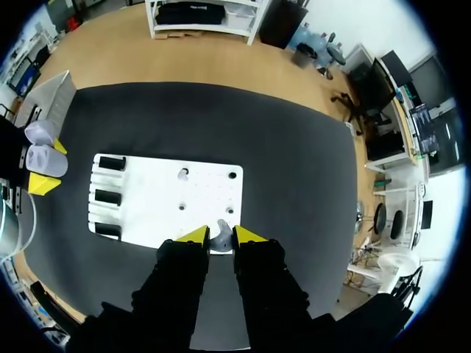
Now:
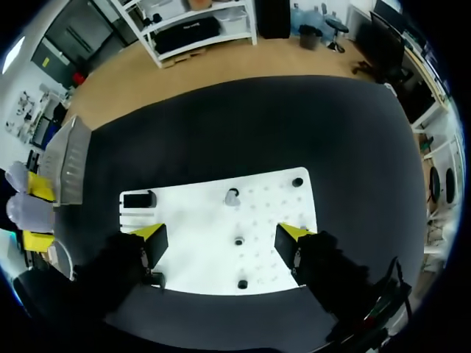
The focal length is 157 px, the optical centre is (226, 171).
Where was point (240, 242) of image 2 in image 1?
[182, 208]
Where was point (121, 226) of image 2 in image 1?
[91, 182]
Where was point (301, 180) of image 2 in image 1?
[235, 175]
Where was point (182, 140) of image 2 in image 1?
[156, 122]
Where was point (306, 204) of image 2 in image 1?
[235, 192]
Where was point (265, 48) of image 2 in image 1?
[256, 51]
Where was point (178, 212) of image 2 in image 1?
[141, 177]
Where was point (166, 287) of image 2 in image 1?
[122, 239]
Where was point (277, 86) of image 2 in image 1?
[242, 99]
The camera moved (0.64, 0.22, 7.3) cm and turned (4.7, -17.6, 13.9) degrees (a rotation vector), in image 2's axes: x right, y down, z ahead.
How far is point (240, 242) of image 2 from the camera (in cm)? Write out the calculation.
Match in image 1: (182, 208)
Lens distortion: too large to triangulate
Depth by eye ≈ 17.0 cm
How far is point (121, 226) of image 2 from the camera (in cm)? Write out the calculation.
Match in image 1: (91, 182)
Lens distortion: too large to triangulate
Depth by eye ≈ 21.1 cm
